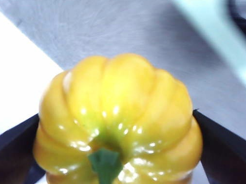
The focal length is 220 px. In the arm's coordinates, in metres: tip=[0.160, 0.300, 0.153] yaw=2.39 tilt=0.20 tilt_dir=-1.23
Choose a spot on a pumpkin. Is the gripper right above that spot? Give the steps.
Pumpkin: at (117, 118)
Going straight down, the gripper lands at: (118, 119)
Gap right in the picture ≈ 0.005 m
Gap up in the picture ≈ 0.018 m
Picture right, in the arm's axes = (cos(yaw), sin(yaw)) = (cos(2.39), sin(2.39)) = (-0.731, 0.683)
Picture up, in the arm's axes = (-sin(yaw), cos(yaw)) = (-0.683, -0.731)
Move = gap right × picture right + gap up × picture up = 0.005 × (-0.731, 0.683) + 0.018 × (-0.683, -0.731) = (-0.016, -0.010) m
Goal = tip + move = (0.160, 0.300) + (-0.016, -0.010) = (0.144, 0.290) m
Distance to move = √((-0.016)² + (-0.010)²) = 0.019 m
Lined up (within 0.02 m)? 0.019 < 0.02, so yes
